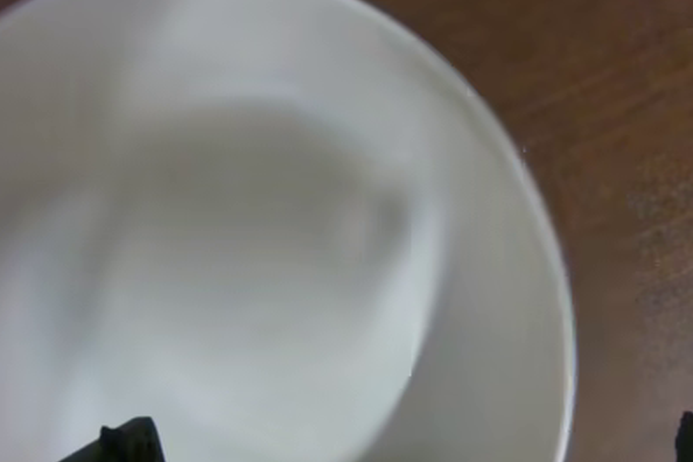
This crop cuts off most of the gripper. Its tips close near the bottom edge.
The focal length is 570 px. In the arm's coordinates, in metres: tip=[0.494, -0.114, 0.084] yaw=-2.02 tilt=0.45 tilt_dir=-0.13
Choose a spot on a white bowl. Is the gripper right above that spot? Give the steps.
White bowl: pixel (203, 228)
Going straight down, the gripper lands at: (447, 350)
Gap right in the picture ≈ -0.085 m
Gap up in the picture ≈ 0.039 m
Picture right, in the arm's axes = (cos(yaw), sin(yaw)) = (cos(-2.02), sin(-2.02)) = (-0.434, -0.901)
Picture up, in the arm's axes = (-sin(yaw), cos(yaw)) = (0.901, -0.434)
Move = gap right × picture right + gap up × picture up = -0.085 × (-0.434, -0.901) + 0.039 × (0.901, -0.434) = (0.072, 0.060) m
Target = tip + move = (0.494, -0.114) + (0.072, 0.060) = (0.566, -0.054) m
Length of the move = √(0.072² + 0.060²) = 0.094 m
Lined up (within 0.02 m)? 0.094 ≥ 0.02, so no
